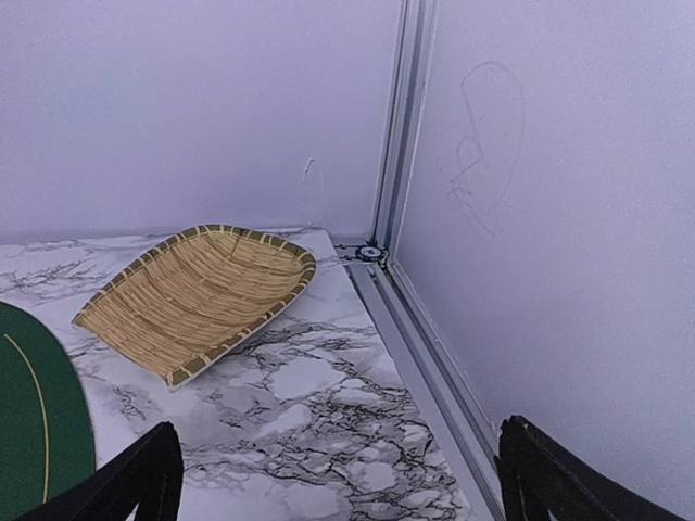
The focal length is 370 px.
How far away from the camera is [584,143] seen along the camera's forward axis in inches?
7.83

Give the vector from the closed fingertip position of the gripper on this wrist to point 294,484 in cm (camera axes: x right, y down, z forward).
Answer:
(-2.8, 8.6, 10.4)

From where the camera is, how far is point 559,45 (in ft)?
0.665

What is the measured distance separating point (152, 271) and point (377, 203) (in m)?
0.310

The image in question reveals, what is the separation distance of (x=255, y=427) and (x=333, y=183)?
33.7 centimetres

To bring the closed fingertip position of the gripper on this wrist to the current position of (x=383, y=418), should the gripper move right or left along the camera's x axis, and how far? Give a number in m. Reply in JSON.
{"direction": "right", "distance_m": 0.031}

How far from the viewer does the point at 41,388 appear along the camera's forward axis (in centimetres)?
21.7

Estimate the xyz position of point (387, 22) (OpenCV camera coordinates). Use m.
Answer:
(0.059, -0.287, 0.392)

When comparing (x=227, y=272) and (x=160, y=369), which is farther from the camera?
(x=227, y=272)

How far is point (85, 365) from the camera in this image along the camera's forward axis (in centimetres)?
25.1

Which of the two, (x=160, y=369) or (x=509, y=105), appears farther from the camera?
(x=509, y=105)

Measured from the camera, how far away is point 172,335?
270 mm

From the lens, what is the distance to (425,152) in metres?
0.424

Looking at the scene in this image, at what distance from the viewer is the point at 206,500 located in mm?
179

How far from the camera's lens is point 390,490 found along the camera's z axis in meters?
0.199

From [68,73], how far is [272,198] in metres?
0.311

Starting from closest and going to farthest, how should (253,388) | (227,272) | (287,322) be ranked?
(253,388) → (287,322) → (227,272)

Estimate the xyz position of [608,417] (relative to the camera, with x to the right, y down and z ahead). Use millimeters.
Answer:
(169, 100, 177)

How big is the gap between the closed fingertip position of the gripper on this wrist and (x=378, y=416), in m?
0.170

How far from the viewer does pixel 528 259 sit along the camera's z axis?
262 mm

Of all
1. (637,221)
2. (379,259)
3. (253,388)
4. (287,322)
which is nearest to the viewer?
(637,221)

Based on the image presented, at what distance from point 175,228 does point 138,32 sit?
255 mm

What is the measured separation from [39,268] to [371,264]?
0.422 metres

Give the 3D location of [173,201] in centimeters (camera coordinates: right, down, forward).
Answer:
(-21.2, -7.2, 44.5)

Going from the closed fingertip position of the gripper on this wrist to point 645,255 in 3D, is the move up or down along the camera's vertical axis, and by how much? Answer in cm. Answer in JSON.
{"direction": "up", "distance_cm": 5.3}

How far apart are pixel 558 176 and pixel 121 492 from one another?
0.281 metres
